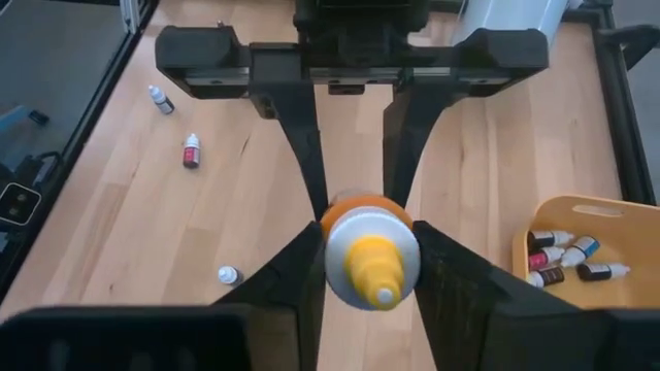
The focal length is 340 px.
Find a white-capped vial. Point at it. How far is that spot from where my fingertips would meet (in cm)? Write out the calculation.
Where the fingertips would meet: at (362, 241), depth: about 10.9 cm
White-capped vial: at (592, 272), depth: about 35.4 cm
Ahead = object depth - fingertip depth = 35.4 - 10.9 = 24.5 cm
Right of the fingertips: about 27.0 cm
Down from the fingertips: about 7.6 cm
Distance = sqrt(ahead^2 + right^2 + down^2) = sqrt(24.5^2 + 27.0^2 + 7.6^2) = 37.2 cm
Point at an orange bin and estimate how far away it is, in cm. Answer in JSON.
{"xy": [622, 223], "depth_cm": 34.5}
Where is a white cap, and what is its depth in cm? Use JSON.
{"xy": [228, 273], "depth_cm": 36.2}
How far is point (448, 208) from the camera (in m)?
0.410
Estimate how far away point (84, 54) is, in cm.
53.4
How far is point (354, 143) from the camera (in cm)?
45.3
